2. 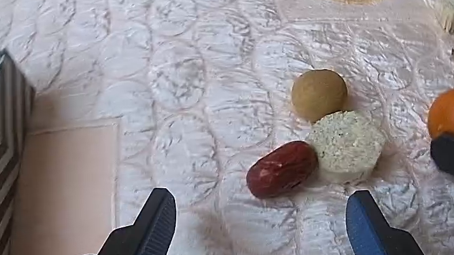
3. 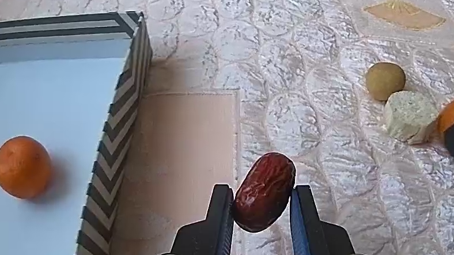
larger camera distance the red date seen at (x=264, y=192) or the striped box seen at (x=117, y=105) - The striped box
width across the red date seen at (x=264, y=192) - 1.7cm
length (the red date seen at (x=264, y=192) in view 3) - 2.9cm
